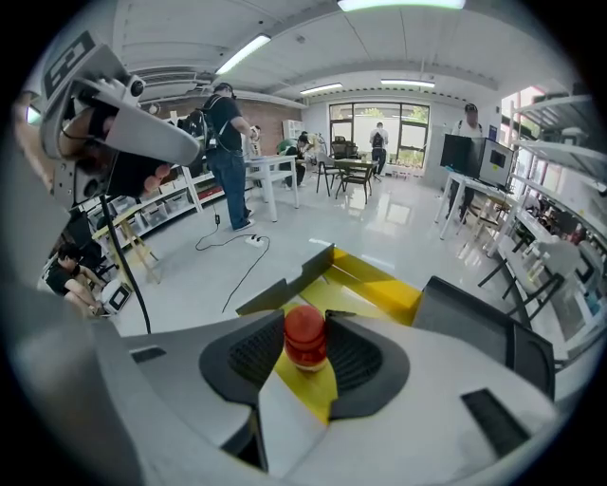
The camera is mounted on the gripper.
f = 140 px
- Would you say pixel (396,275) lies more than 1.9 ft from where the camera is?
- Yes
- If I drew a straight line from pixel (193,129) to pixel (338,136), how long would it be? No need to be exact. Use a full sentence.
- The direct distance between pixel (193,129) and pixel (338,136) works out to 13 ft.
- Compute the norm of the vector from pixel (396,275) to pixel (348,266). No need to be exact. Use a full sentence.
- Measured point to point, pixel (396,275) and pixel (348,266) are 4 ft apart.
